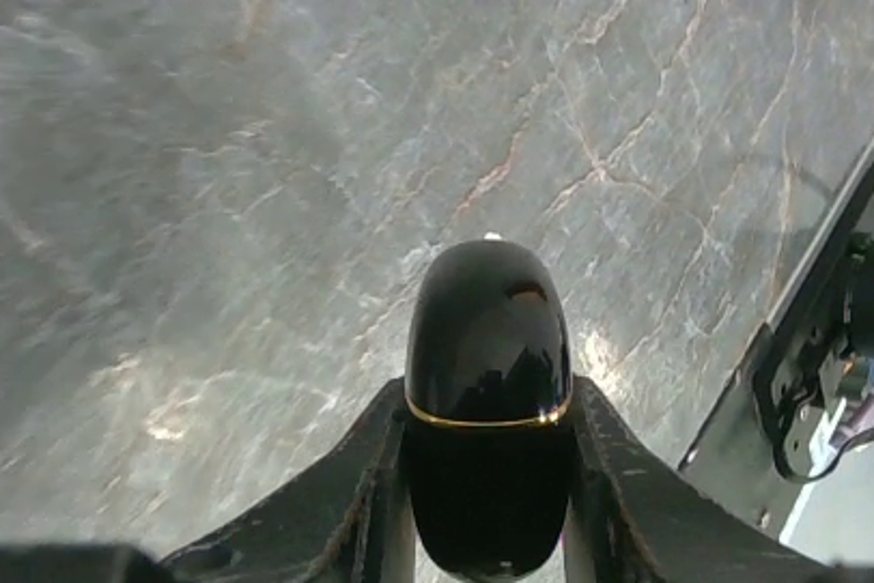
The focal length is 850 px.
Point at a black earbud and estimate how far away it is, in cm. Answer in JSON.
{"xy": [487, 368], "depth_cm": 11.1}
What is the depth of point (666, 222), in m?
0.313
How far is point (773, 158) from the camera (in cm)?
38.0
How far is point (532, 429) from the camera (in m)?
0.112
